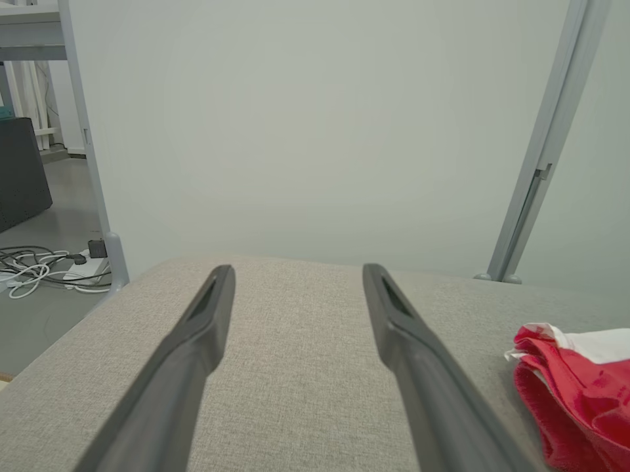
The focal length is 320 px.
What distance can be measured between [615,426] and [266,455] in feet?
0.698

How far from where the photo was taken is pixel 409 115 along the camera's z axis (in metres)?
0.667

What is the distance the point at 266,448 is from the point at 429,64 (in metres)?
0.680

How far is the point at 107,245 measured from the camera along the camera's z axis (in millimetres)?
867

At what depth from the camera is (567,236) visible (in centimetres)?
72.5

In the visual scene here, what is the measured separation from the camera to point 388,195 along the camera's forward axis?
733 millimetres

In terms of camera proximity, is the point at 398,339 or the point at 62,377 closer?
the point at 398,339

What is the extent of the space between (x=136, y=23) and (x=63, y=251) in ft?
3.421

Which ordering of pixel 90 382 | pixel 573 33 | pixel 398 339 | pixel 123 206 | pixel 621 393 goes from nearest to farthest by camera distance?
pixel 398 339 < pixel 621 393 < pixel 90 382 < pixel 573 33 < pixel 123 206

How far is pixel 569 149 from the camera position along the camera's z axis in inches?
26.03

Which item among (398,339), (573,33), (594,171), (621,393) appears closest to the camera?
(398,339)

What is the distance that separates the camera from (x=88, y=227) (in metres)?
1.518

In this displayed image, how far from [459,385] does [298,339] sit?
0.273 meters

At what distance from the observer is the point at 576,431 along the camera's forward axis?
0.207 metres

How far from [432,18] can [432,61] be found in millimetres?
73

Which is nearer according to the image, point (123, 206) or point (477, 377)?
point (477, 377)

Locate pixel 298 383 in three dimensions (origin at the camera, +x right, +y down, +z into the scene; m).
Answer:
(-0.014, 0.127, 0.270)

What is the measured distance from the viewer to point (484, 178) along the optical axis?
2.289 feet

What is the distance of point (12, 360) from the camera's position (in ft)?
2.542

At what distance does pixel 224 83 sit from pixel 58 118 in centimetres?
264.4

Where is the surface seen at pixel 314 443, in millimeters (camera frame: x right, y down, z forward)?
(-1, 148, 221)

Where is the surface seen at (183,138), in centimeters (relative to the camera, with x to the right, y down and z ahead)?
(-30.0, -22.2, 73.2)

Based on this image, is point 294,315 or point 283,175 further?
point 283,175
